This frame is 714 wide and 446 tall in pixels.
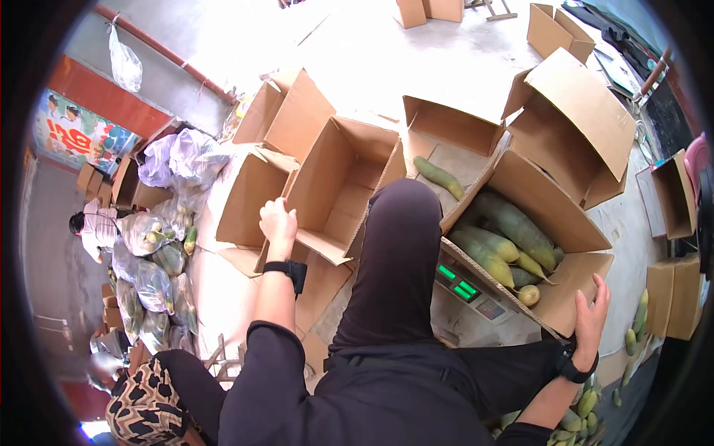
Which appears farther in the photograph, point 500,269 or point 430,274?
point 500,269

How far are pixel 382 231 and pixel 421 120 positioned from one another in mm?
667

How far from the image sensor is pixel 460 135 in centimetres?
82.0

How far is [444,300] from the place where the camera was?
2.293 ft

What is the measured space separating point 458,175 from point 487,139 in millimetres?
231

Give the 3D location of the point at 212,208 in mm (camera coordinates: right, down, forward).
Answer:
(-895, -85, 1094)

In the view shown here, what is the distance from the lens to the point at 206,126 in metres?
1.098

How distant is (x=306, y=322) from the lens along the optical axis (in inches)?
32.44

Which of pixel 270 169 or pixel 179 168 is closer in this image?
pixel 270 169

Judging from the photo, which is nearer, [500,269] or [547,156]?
[500,269]

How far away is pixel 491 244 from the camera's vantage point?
463 mm

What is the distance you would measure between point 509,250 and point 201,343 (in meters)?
1.706

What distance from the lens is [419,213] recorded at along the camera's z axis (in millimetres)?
335

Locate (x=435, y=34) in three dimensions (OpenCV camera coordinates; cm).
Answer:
(37.8, -106.5, 92.7)

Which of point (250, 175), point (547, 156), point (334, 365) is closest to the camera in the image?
point (334, 365)

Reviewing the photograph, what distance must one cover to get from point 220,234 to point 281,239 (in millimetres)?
381

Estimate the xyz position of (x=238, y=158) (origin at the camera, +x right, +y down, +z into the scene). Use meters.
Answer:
(-0.726, -0.361, 1.104)

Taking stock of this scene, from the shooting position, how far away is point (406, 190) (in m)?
0.335

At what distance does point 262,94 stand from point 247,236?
0.574m

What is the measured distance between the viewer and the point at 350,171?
83.1 cm

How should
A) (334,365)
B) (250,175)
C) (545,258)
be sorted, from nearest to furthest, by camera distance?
(334,365) → (545,258) → (250,175)

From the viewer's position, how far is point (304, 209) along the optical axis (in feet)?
2.116

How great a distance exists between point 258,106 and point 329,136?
0.441 m
